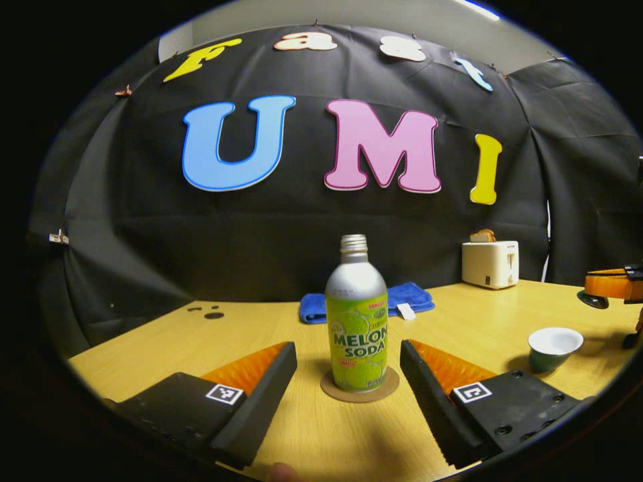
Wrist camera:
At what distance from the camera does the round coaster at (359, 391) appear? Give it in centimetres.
19.5

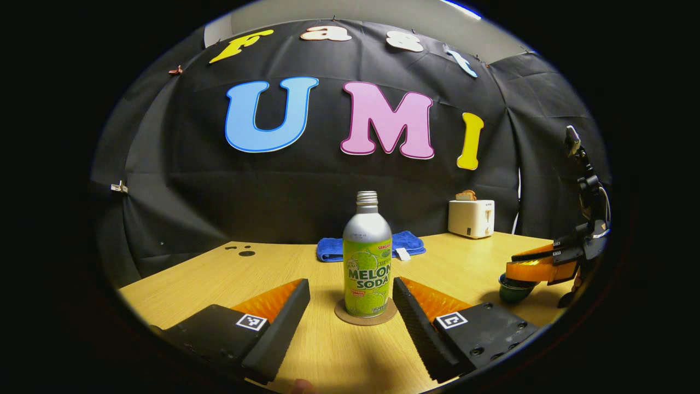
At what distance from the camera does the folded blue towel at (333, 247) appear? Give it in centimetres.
50.2

